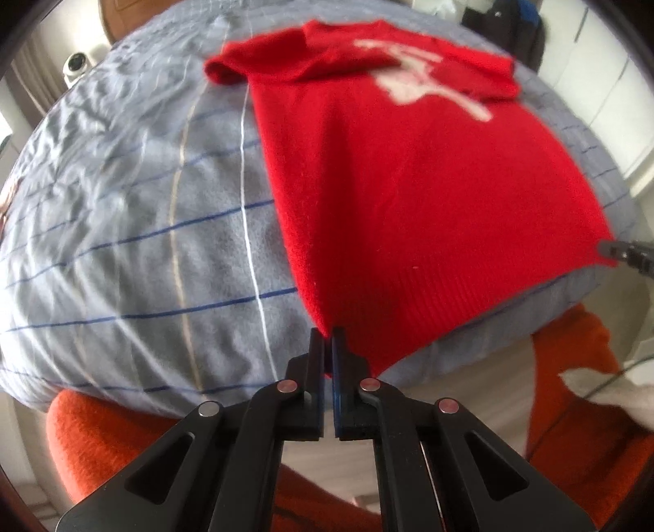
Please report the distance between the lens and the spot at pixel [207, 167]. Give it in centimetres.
around 15.0 centimeters
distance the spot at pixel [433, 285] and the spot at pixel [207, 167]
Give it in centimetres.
around 16.3 centimeters
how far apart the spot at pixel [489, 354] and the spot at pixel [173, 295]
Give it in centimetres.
around 23.4 centimeters
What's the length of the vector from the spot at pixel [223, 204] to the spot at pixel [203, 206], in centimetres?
around 1.4 centimeters
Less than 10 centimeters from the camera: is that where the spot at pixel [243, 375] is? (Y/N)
N
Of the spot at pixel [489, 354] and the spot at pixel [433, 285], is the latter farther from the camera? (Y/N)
N
